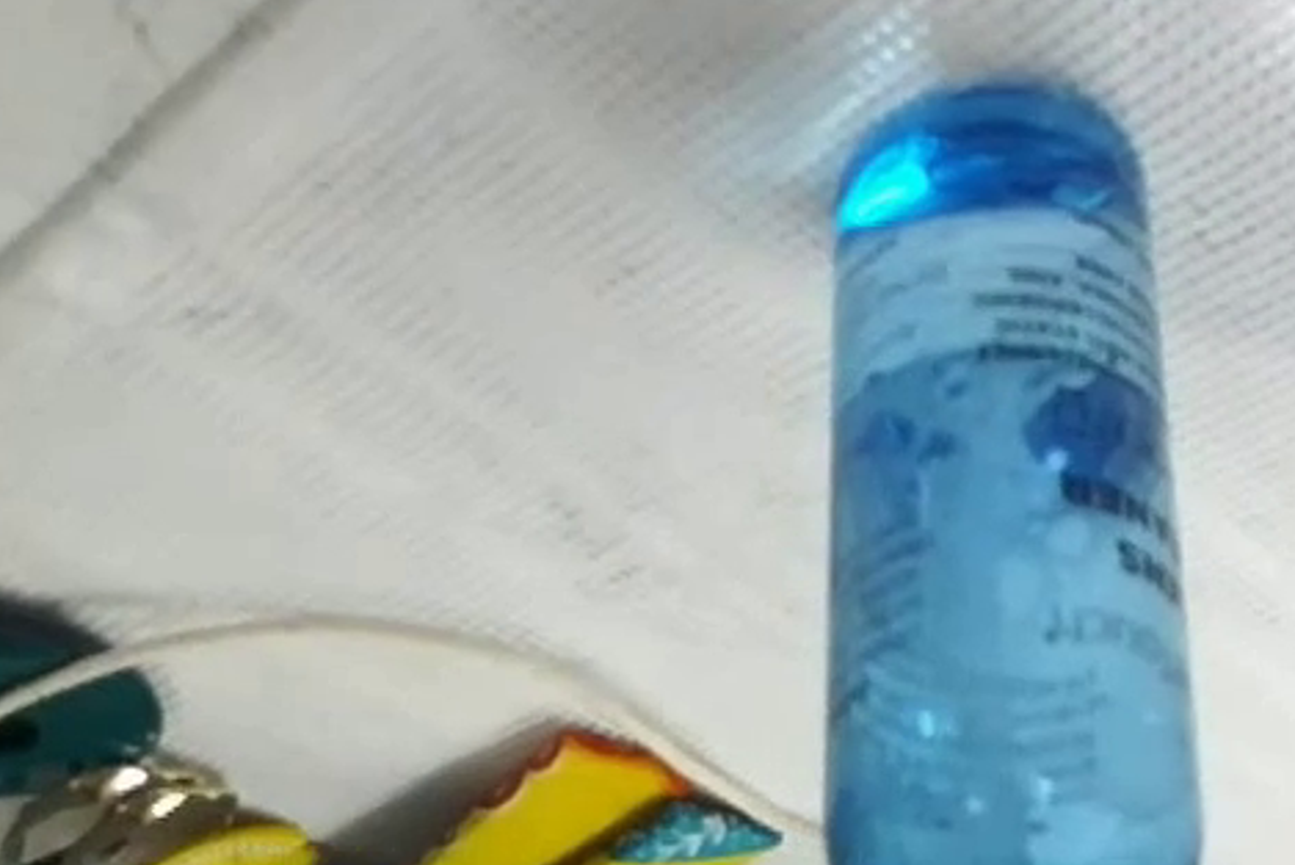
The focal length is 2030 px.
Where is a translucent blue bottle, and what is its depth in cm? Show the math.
Position in the image: (1009, 617)
Endpoints: (829, 722), (1188, 722)
Size in the image = 1188 − 829 = 359 px
Physical size ≈ 2.9 cm
Depth = focal length × physical size ÷ size in the image = 2030 × 2.9 ÷ 359 = 16.4 cm
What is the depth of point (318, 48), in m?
0.200
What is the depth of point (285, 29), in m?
0.198
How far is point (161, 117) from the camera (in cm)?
21.0
